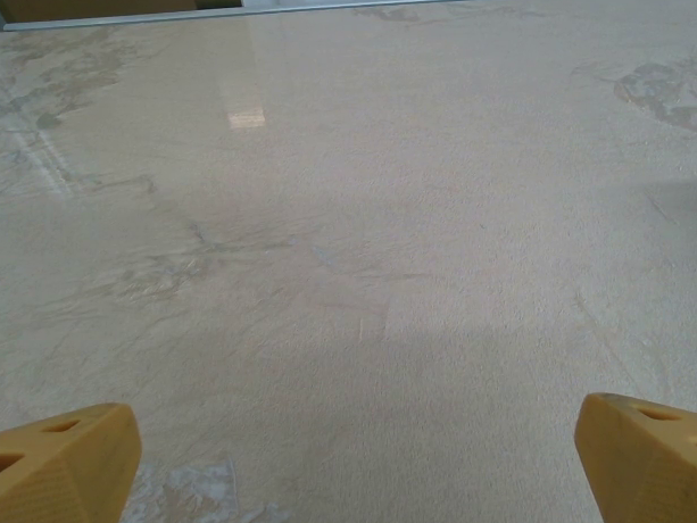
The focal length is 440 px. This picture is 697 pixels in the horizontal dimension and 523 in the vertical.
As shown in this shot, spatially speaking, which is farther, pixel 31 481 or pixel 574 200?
pixel 574 200

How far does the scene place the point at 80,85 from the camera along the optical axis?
0.303 meters

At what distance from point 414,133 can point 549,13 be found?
19.4 cm

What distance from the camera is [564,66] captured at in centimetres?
29.6

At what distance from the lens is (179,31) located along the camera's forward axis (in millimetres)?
349

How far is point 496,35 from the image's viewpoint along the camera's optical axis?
325mm

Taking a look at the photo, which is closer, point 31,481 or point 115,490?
point 31,481

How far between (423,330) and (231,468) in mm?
87

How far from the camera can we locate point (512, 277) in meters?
0.193

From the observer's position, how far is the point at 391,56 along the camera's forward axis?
0.312m

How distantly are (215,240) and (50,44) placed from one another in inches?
10.57

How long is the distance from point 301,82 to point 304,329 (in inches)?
7.35

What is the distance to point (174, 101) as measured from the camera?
287mm

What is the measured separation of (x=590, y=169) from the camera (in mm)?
233

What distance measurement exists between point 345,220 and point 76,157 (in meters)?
0.166

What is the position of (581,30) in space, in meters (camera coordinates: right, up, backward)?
(0.175, 0.174, -0.326)

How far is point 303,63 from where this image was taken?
31.1cm

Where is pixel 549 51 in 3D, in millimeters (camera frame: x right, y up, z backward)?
(142, 148, -308)

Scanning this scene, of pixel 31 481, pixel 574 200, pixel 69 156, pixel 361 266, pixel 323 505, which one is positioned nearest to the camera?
pixel 31 481

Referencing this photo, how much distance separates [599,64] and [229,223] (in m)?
0.269

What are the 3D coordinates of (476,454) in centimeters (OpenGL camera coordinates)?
(4.4, -6.5, -15.0)

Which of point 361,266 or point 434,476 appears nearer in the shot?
point 434,476

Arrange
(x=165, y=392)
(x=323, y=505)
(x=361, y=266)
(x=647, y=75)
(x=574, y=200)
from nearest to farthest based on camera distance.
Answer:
(x=323, y=505)
(x=165, y=392)
(x=361, y=266)
(x=574, y=200)
(x=647, y=75)
